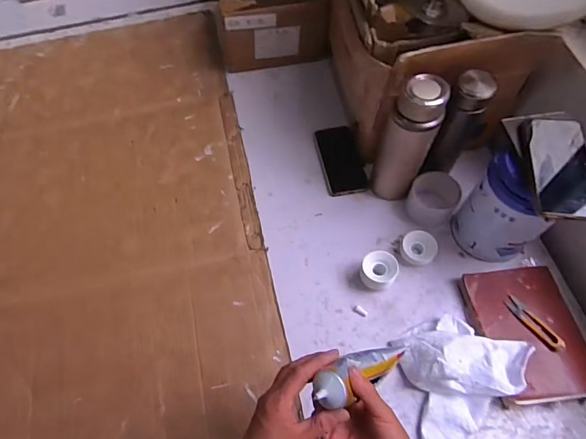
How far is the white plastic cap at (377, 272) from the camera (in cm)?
70.9
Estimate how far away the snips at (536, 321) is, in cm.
63.8
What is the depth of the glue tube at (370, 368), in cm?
42.4
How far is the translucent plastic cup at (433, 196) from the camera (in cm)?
74.7
